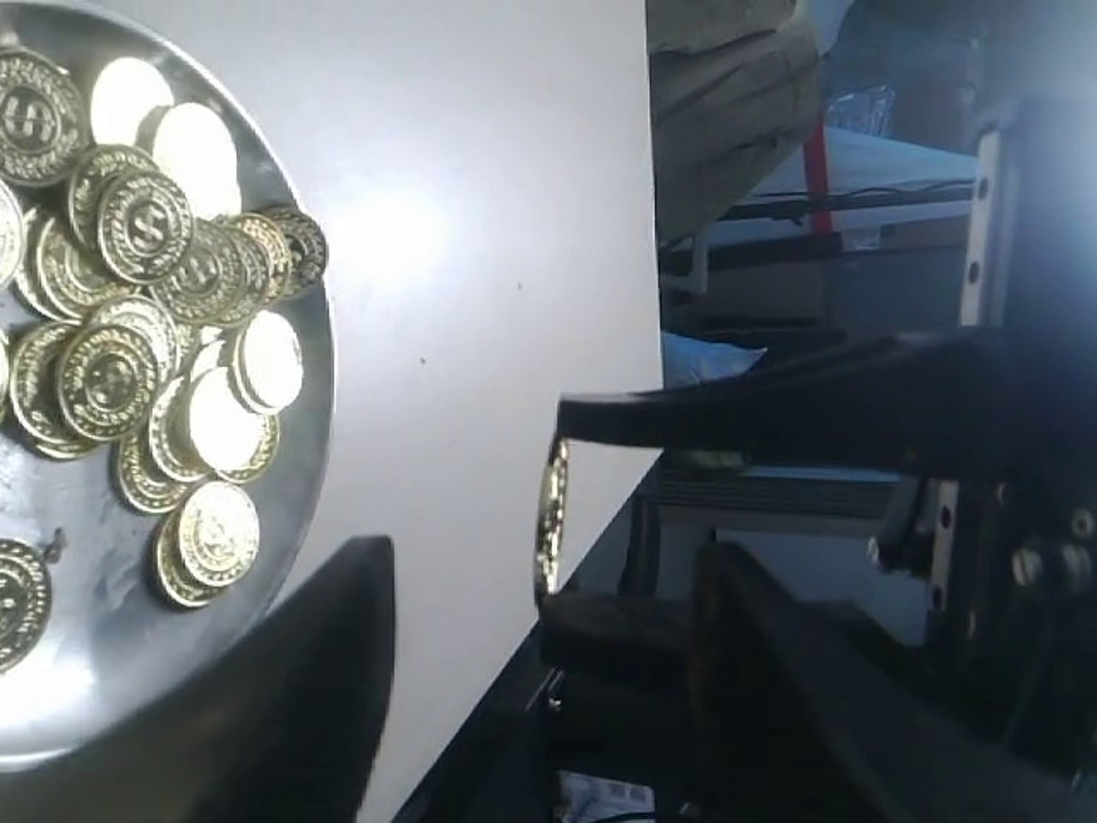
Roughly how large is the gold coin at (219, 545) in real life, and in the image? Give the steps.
Actual size ≈ 3.5 cm
Endpoints: (219, 482), (219, 587)
Size in the image = 587 − 482 = 105 px
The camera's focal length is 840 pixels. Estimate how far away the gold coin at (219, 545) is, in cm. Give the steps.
Depth = focal length × actual size / size in the image = 840 × 3.5 / 105 = 28.0 cm
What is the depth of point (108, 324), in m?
0.247
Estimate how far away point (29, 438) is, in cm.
23.1
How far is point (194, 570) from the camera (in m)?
0.279
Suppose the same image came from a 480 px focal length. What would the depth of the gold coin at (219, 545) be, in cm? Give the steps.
Depth = focal length × actual size / size in the image = 480 × 3.5 / 105 = 16.0 cm
